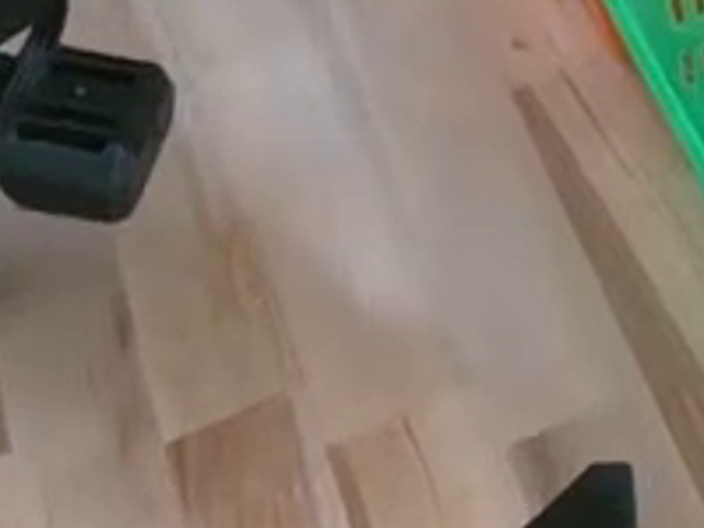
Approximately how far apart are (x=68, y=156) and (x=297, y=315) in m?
0.077

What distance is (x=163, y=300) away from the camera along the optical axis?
37.1 cm

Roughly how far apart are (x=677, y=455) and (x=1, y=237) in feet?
0.757

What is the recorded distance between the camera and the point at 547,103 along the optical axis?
0.360 metres

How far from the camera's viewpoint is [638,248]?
32.7 centimetres

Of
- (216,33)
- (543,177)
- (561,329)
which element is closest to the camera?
(561,329)

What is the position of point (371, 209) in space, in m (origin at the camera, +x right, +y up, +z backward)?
(0.008, 0.017, -0.363)

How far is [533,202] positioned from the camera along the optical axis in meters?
0.345

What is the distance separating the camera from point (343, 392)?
33.6 centimetres

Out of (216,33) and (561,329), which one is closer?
(561,329)

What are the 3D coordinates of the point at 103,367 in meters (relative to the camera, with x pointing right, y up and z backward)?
(-0.071, -0.031, -0.366)

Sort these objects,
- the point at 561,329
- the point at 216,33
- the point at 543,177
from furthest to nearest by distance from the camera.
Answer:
1. the point at 216,33
2. the point at 543,177
3. the point at 561,329

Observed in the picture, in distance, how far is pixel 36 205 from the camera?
330 millimetres

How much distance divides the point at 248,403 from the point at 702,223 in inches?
5.59

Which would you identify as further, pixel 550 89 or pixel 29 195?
pixel 550 89

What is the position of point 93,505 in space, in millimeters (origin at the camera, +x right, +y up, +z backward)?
(-70, -69, -345)

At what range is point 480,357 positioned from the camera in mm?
327

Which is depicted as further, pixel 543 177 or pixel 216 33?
pixel 216 33

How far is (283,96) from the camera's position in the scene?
395mm

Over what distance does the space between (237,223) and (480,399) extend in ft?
0.336

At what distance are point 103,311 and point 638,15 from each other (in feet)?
0.610

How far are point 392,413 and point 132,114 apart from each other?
110 mm

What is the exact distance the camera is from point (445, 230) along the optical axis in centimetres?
35.1
